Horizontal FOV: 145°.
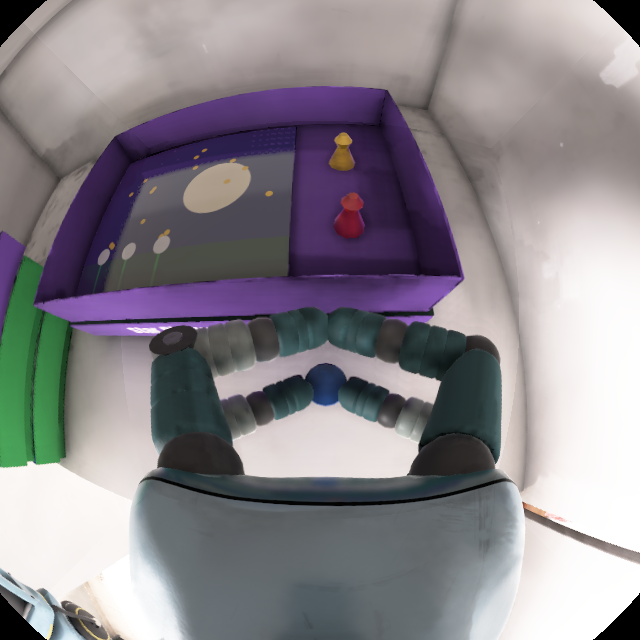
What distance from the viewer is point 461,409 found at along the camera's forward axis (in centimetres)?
4.8

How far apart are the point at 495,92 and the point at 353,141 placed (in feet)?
0.591

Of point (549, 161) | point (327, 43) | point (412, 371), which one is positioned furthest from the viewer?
point (327, 43)

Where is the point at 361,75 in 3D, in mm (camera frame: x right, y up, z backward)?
(63, 372, -255)

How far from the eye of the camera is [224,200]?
0.169 m

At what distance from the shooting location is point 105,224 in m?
0.172

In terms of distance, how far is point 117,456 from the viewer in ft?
0.538

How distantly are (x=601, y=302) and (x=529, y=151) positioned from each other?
146 millimetres

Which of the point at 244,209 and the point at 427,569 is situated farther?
the point at 244,209

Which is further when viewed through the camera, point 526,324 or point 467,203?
point 467,203

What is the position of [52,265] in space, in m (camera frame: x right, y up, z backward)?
(-0.225, 0.046, -0.124)

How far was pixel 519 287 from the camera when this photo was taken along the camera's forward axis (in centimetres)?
19.0

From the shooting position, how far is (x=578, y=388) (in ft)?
0.373

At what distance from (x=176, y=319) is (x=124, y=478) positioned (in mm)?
179

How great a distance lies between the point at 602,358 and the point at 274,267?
23.5cm

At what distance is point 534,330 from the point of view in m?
0.171

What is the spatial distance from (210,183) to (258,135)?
0.243ft

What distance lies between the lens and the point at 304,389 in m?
0.110

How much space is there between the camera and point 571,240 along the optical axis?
0.117 meters

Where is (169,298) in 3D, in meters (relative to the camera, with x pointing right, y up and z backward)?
(-0.079, 0.011, -0.117)

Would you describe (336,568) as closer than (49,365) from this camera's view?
Yes

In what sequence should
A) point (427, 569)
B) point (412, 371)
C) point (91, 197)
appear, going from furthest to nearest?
point (91, 197), point (412, 371), point (427, 569)

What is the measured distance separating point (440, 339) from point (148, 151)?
33.5cm
